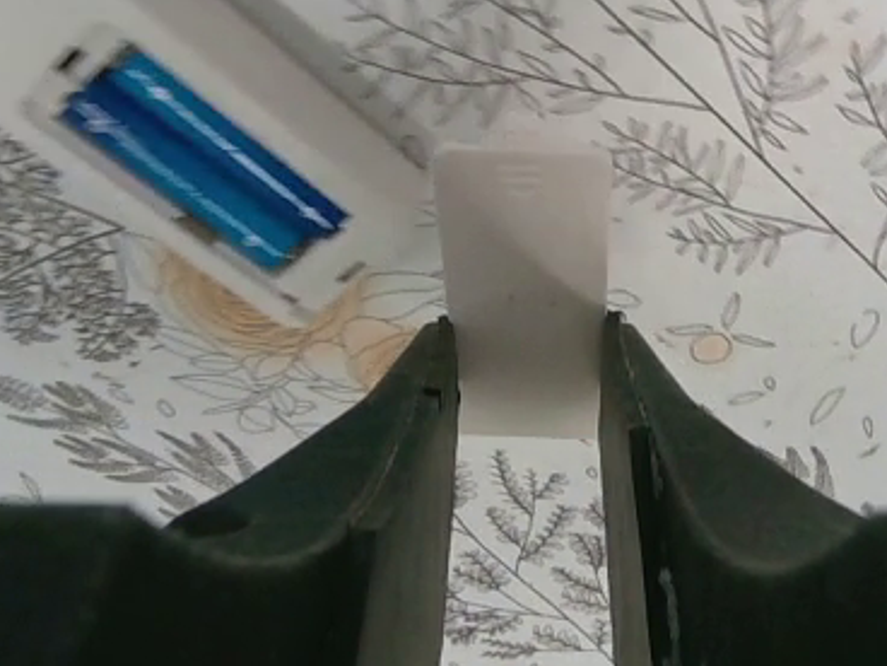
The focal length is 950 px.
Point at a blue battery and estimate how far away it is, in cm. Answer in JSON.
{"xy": [136, 73], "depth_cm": 14.7}
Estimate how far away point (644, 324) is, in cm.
20.5
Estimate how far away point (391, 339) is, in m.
0.207
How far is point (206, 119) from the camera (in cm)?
15.1
